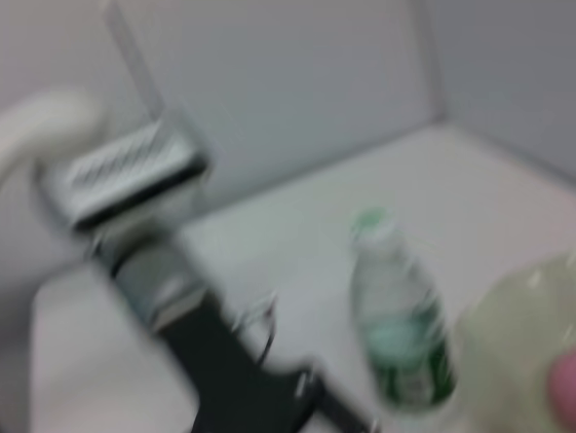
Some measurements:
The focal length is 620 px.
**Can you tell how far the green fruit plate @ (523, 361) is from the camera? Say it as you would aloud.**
forty-seven centimetres

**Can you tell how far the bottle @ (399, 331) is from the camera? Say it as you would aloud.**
forty-one centimetres

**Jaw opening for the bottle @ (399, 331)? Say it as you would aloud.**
six centimetres

